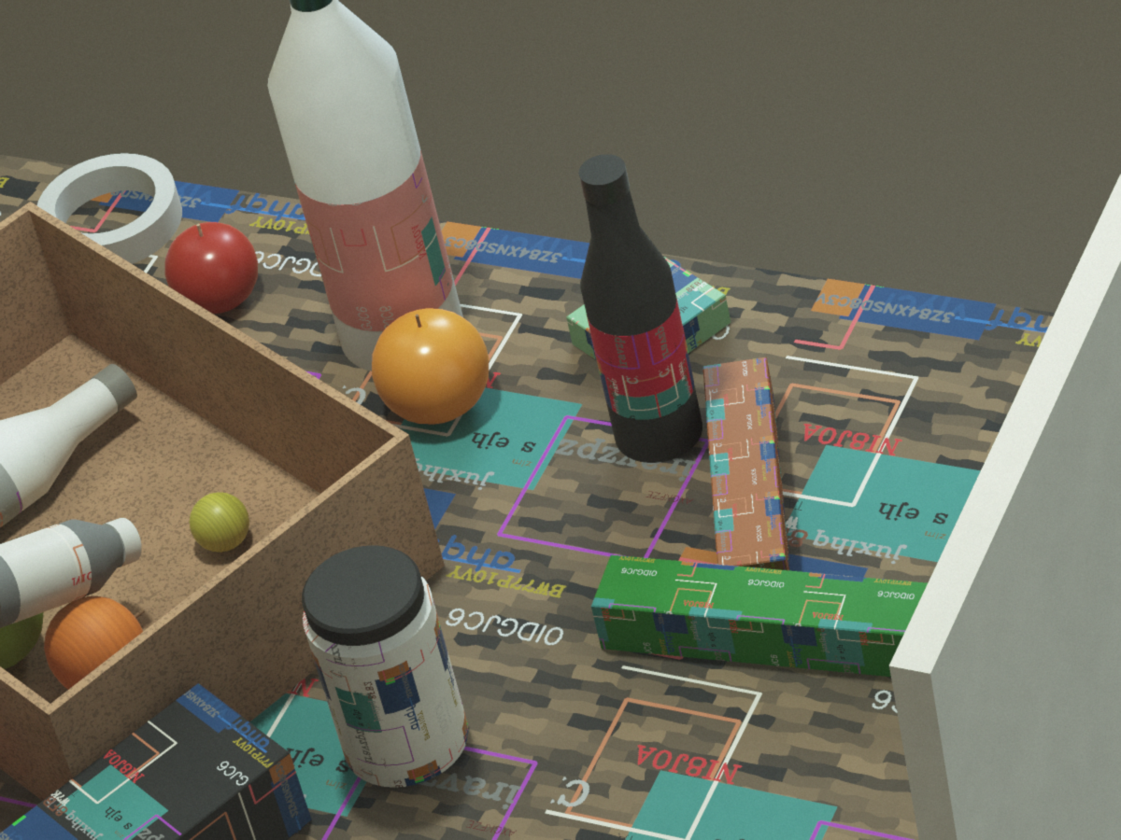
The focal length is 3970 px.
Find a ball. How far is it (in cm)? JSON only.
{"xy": [219, 522], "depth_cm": 262.4}
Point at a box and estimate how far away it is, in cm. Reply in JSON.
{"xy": [745, 466], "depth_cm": 257.7}
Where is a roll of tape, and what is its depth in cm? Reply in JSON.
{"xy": [119, 179], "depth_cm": 295.2}
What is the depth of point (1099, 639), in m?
2.067
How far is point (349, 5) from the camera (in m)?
4.599
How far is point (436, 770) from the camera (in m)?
2.464
